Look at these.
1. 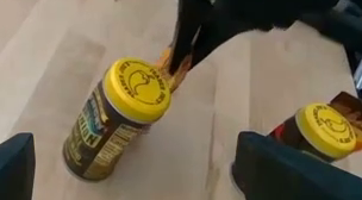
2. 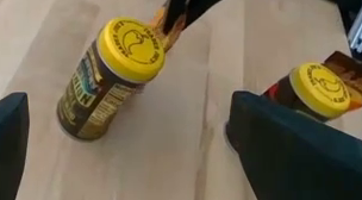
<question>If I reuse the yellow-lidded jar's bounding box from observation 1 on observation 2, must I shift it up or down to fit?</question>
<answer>Up</answer>
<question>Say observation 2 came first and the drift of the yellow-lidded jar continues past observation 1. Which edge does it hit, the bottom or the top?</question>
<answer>The bottom</answer>
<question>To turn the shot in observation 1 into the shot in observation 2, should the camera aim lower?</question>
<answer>Yes</answer>
